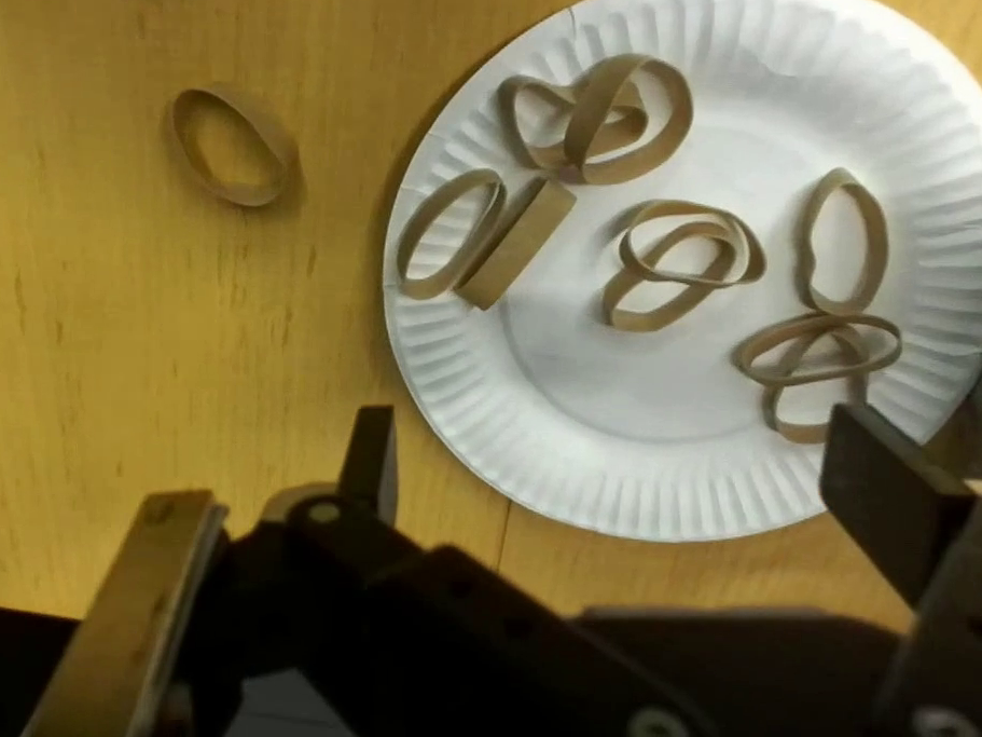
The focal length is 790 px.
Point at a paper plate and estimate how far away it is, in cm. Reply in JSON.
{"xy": [634, 392], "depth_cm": 33.1}
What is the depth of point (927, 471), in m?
0.130
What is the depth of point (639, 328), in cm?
31.1
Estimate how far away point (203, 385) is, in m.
0.356
